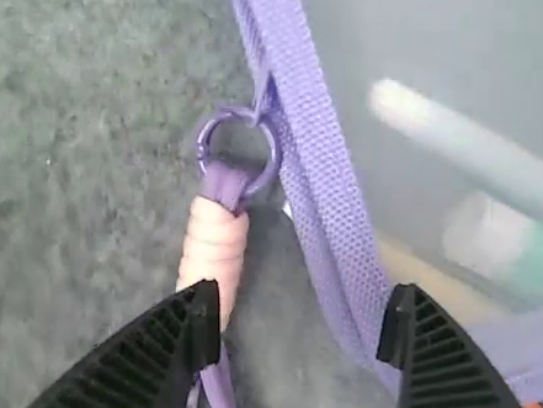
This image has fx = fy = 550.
farther from camera: pixel (182,338) or pixel (54,28)? -> pixel (54,28)
Tell me the distance from the viewpoint to pixel (314,239). -> 15cm
At what distance from the camera does pixel (15,364) appear? -> 15cm
What's the camera's distance to pixel (389,96)? -> 15cm
Roughly how far is pixel (54,28) from pixel (389,96) in the actual scene? -> 9cm
Depth of pixel (390,28) from the viewer? -> 15cm
Tell me how far into the scene pixel (349,356) sits, measured from the camera. -> 16cm
